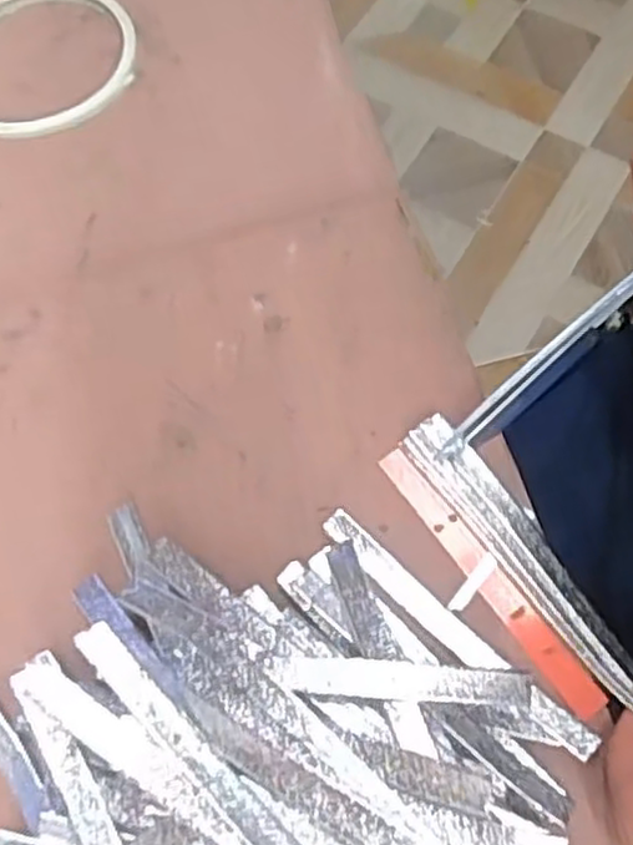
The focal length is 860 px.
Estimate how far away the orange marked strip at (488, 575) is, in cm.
26.7
